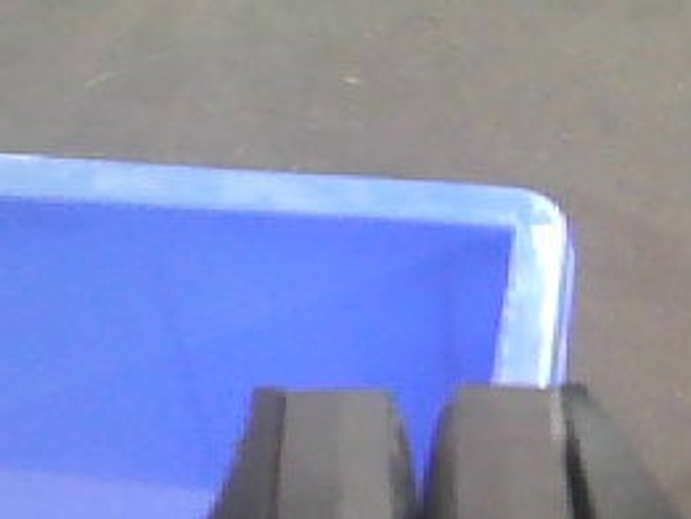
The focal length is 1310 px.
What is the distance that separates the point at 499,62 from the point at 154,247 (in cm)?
36.2

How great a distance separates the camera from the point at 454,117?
0.723 metres

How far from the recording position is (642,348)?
0.595 metres

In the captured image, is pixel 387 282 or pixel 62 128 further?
pixel 62 128

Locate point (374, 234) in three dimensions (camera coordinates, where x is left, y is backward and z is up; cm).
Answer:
(-0.9, -42.1, 0.8)

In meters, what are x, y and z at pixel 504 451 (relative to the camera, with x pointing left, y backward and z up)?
(-0.012, -0.104, -0.015)

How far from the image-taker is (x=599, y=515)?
95 millimetres

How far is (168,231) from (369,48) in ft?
1.198

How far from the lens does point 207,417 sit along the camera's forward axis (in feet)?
1.658

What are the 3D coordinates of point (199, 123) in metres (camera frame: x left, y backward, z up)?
(0.083, -0.746, 0.078)

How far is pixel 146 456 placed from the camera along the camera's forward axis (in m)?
0.530

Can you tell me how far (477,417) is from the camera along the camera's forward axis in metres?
0.106

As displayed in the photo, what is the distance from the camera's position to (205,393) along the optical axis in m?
0.496

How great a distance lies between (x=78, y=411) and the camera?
20.47 inches

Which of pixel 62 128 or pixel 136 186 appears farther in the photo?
pixel 62 128

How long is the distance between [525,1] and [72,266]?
1.382 feet

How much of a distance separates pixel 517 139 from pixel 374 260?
0.969 ft

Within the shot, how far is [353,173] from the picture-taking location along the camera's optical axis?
0.701 meters

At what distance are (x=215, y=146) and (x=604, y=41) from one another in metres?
0.236

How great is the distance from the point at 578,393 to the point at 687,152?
0.597m
